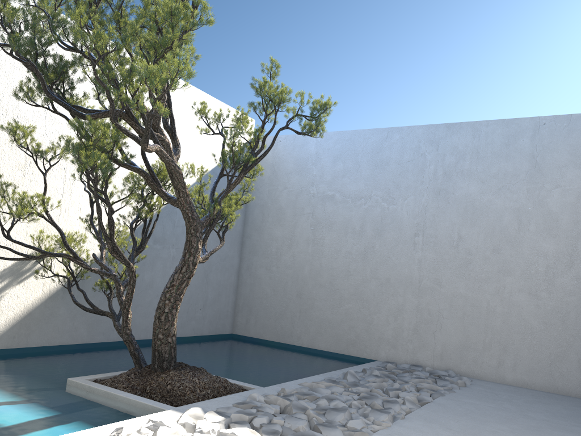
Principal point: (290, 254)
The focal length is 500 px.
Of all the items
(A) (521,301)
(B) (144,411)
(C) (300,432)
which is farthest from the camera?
(A) (521,301)

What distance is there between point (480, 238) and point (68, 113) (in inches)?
169

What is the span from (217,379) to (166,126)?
1917 mm

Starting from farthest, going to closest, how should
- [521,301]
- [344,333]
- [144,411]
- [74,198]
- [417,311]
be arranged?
[344,333], [417,311], [521,301], [74,198], [144,411]

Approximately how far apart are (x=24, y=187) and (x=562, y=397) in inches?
205

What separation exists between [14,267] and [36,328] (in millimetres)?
602

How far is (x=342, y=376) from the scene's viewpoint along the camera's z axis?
15.0 ft

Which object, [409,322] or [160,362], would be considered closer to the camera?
[160,362]

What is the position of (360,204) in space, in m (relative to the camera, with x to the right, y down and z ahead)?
(0.85, -0.60, 6.10)

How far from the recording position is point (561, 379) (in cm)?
483

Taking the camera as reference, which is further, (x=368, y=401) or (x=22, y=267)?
(x=22, y=267)

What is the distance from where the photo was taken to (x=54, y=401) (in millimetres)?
3068

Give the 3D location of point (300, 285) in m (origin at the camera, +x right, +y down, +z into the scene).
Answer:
(0.13, 0.40, 6.43)

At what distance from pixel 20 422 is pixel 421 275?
166 inches

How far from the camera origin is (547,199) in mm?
5034

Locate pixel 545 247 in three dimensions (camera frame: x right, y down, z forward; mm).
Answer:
(2545, -72, 5007)

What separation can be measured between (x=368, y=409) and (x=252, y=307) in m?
3.60

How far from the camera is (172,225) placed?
5.84m

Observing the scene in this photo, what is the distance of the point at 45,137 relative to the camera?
4459 millimetres

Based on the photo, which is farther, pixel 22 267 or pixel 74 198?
pixel 74 198

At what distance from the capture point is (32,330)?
176 inches

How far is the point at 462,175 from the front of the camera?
5.49 metres

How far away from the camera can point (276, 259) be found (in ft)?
21.9
